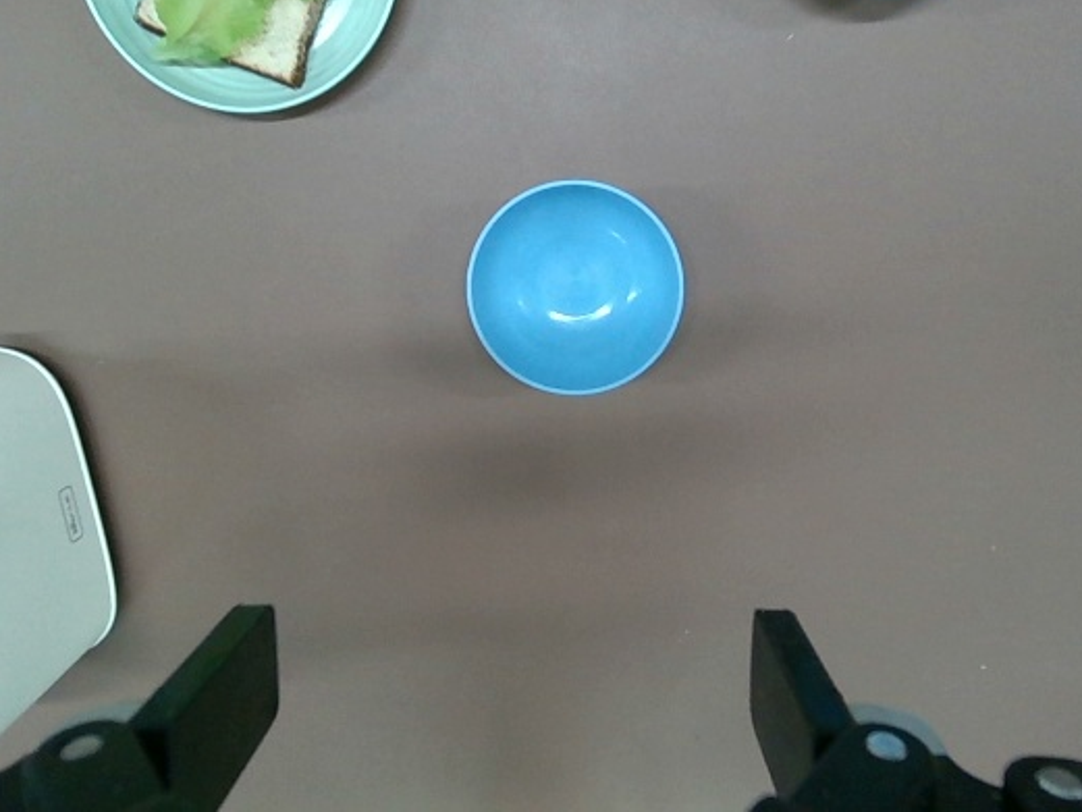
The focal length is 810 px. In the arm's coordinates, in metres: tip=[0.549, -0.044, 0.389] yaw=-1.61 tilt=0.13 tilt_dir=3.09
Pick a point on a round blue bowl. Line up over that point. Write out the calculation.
Round blue bowl: pixel (574, 277)
Where the gripper would land: (554, 292)
Gap right in the picture ≈ 0.014 m
Gap up in the picture ≈ 0.011 m
Picture right, in the arm's axes = (cos(yaw), sin(yaw)) = (cos(-1.61), sin(-1.61)) = (-0.039, -0.999)
Picture up, in the arm's axes = (-sin(yaw), cos(yaw)) = (0.999, -0.039)
Move = gap right * picture right + gap up * picture up = 0.014 * (-0.039, -0.999) + 0.011 * (0.999, -0.039) = (0.010, -0.014) m
Target = tip + move = (0.549, -0.044) + (0.010, -0.014) = (0.559, -0.058) m
Length of the move = sqrt(0.010^2 + (-0.014)^2) = 0.017 m
Lined up before the move (within 0.02 m)? 0.017 < 0.02, so yes
